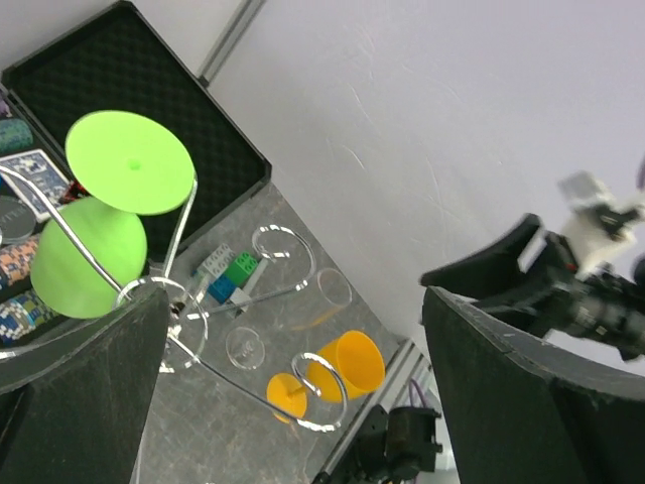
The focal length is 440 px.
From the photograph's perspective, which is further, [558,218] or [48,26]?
[558,218]

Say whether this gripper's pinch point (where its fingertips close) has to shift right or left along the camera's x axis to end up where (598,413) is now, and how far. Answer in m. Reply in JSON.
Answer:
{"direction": "right", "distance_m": 0.048}

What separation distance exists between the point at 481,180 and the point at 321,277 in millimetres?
342

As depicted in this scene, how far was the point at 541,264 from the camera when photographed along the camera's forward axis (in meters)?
0.39

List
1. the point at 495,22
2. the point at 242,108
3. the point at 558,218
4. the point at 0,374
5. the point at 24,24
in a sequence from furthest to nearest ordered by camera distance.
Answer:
the point at 242,108 → the point at 558,218 → the point at 495,22 → the point at 24,24 → the point at 0,374

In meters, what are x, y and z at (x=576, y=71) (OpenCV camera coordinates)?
(0.370, -0.249, 0.646)

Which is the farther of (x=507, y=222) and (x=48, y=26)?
(x=507, y=222)

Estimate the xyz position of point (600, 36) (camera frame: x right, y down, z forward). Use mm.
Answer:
(387, -287, 621)

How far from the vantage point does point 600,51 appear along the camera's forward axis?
62.7 cm

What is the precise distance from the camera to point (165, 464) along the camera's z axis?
1.631ft

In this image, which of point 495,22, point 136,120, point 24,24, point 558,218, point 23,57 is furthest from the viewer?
point 558,218

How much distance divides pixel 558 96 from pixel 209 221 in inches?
21.68

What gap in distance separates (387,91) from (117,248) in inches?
24.02

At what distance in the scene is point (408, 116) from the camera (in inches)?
30.87

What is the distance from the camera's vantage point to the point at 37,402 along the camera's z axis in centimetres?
7.0

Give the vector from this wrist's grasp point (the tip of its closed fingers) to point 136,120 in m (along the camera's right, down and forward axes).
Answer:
(-0.112, -0.098, 0.127)

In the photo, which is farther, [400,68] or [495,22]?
[400,68]

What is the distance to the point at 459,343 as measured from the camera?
0.378ft

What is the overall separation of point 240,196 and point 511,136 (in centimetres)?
44.8

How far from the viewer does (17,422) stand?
65 mm

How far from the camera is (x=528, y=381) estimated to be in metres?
0.08

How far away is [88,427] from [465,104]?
2.475 ft

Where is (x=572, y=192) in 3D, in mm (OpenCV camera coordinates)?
(199, -40, 353)

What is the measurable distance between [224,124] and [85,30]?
230 mm

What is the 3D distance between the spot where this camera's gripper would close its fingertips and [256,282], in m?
0.60

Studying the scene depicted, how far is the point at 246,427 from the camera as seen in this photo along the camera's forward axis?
0.59 metres

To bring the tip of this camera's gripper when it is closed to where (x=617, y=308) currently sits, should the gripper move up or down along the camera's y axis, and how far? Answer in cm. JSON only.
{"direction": "down", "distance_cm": 3.5}
